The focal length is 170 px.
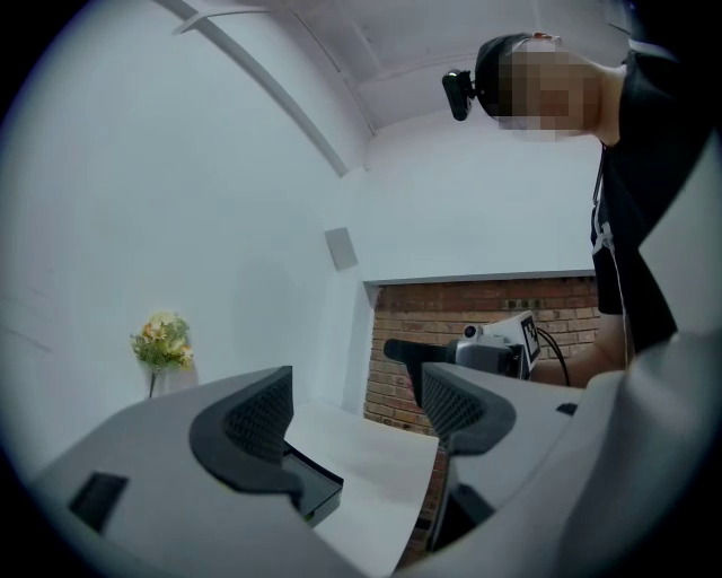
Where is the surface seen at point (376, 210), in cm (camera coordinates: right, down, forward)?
(10.3, -47.6, 100.0)

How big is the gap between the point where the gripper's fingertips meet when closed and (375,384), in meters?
0.854

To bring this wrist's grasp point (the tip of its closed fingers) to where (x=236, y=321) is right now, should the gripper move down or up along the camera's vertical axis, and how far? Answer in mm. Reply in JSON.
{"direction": "down", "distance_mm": 56}

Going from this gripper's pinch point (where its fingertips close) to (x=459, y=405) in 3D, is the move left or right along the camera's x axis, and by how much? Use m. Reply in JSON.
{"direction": "right", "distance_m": 0.034}

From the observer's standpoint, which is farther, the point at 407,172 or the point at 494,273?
the point at 407,172

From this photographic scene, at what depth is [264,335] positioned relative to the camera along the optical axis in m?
0.552

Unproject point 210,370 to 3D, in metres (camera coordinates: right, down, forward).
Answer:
(-0.440, 0.248, 0.375)

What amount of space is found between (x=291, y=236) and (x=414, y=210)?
66.2cm

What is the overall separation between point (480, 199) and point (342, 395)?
1186mm

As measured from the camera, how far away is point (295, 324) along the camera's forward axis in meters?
0.678

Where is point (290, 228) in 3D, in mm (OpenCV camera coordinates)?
(-295, -250, 676)

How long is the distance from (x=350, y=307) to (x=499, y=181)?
1070mm

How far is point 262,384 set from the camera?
0.199ft

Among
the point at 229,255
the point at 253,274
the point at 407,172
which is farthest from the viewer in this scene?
the point at 407,172

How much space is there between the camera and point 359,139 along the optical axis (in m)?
1.123

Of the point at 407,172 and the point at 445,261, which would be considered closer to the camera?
the point at 445,261

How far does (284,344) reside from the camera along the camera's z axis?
0.625 metres

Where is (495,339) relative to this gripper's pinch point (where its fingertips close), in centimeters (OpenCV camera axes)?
(14.6, 0.6, 4.8)

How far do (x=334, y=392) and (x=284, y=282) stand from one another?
54.7 centimetres

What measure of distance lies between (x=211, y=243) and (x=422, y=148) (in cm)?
141.1

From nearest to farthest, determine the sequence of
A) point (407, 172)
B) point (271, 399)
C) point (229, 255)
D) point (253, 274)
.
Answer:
point (271, 399) < point (229, 255) < point (253, 274) < point (407, 172)

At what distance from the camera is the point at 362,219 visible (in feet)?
3.026

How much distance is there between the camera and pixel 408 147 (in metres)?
1.076

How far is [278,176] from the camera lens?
1.980 ft

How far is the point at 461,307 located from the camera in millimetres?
747

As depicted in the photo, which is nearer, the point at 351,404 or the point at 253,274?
the point at 253,274

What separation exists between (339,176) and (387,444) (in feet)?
4.503
